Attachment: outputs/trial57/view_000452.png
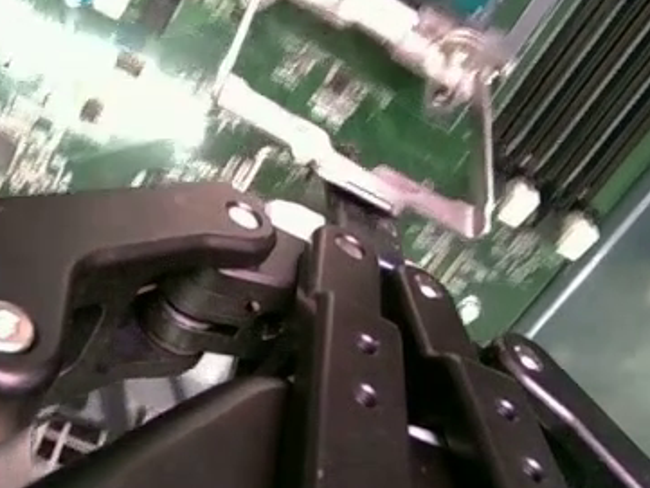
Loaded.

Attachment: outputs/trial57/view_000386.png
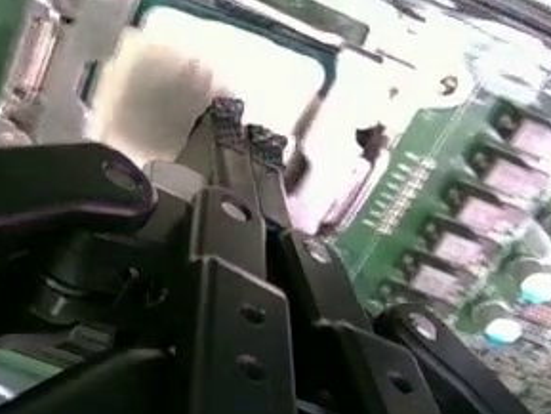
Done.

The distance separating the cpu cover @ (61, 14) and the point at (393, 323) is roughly 9.0 centimetres.
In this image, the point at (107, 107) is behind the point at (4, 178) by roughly 6.5 centimetres.
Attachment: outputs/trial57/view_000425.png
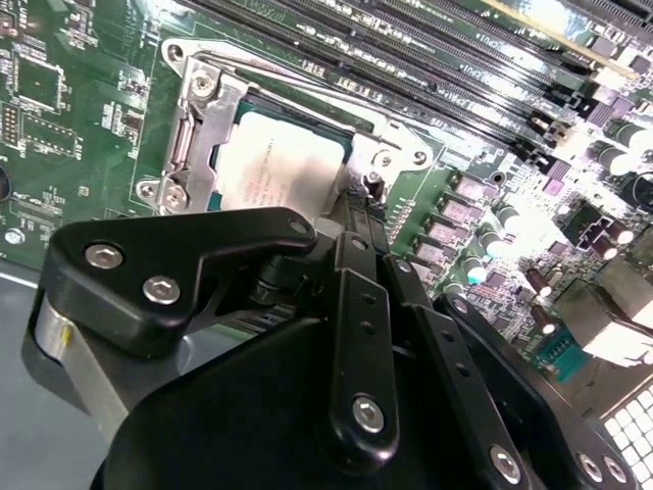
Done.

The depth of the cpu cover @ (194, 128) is 14.6 centimetres.
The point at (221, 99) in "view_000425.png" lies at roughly 14.0 centimetres from the camera.
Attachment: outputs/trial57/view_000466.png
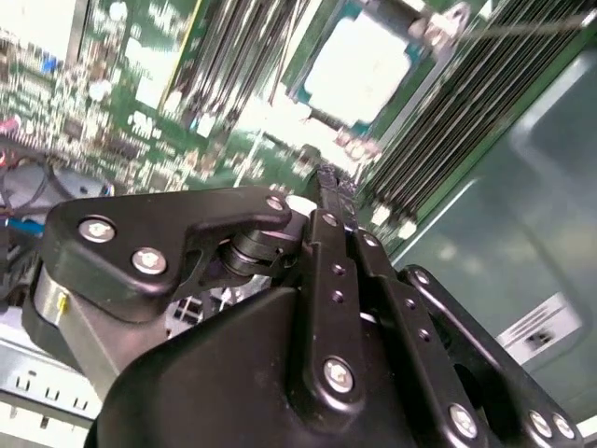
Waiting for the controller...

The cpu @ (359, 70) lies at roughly 18.8 centimetres from the camera.
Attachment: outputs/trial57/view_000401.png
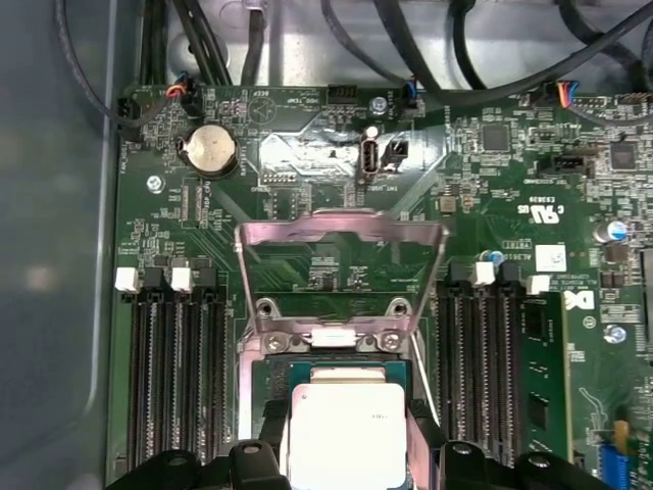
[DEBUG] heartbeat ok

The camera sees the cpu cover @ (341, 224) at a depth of 17.1 centimetres.
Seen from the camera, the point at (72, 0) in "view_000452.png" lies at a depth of 17.8 centimetres.
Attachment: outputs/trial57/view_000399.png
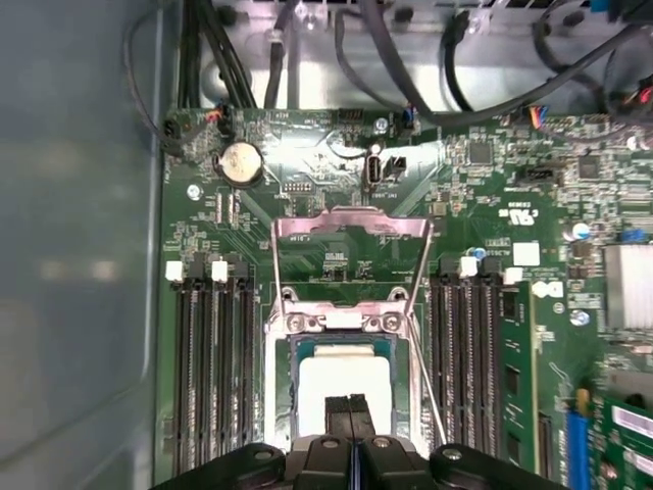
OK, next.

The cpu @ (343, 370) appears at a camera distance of 19.1 centimetres.
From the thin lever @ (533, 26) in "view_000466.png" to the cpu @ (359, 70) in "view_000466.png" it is 8.5 centimetres.
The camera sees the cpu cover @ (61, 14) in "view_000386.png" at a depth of 15.1 centimetres.
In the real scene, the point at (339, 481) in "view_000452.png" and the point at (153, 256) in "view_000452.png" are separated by 4.2 centimetres, point to point.
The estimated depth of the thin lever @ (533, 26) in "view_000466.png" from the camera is 17.7 centimetres.
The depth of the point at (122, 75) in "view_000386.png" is 15.6 centimetres.
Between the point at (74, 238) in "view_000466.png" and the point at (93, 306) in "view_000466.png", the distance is 1.3 centimetres.
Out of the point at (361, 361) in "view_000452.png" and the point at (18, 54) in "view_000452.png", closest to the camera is the point at (361, 361) in "view_000452.png".
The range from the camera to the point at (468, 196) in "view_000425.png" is 15.3 centimetres.
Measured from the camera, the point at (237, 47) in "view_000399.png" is 22.8 centimetres away.
